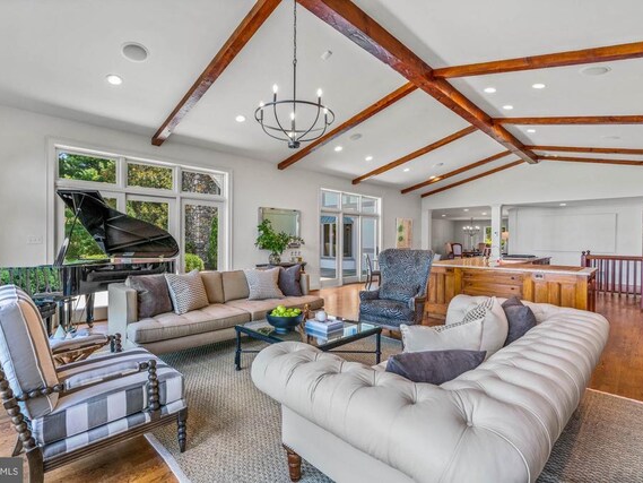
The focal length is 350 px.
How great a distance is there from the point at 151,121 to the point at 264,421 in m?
4.66

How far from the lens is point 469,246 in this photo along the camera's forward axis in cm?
1765

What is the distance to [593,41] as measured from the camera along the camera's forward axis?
3.60 meters

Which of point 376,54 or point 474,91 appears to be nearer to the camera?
point 376,54

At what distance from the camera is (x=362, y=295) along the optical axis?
460cm

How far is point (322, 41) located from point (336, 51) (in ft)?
0.90

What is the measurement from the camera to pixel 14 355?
1563 millimetres

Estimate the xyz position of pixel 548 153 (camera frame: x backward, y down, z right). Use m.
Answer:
(-9.20, -2.24, 5.74)

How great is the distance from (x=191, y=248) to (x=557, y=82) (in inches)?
241

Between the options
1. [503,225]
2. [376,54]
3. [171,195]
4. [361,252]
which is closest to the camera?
[376,54]

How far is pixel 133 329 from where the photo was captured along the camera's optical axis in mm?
3208

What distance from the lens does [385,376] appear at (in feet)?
4.60

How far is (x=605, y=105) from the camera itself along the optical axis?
529 centimetres

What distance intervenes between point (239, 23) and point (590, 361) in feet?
13.1

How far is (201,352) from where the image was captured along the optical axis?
3.87 meters

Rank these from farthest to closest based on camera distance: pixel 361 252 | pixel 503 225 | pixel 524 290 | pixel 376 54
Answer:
pixel 503 225 → pixel 361 252 → pixel 524 290 → pixel 376 54

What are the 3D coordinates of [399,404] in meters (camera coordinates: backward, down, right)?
(-1.17, 0.54, 0.26)

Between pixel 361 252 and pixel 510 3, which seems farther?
pixel 361 252

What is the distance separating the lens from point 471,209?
12615mm

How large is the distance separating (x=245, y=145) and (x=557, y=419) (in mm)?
6219

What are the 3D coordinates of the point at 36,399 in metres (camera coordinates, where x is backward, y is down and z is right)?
(-1.62, 0.75, -1.36)

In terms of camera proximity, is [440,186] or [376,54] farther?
[440,186]

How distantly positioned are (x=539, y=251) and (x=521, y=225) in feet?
3.31
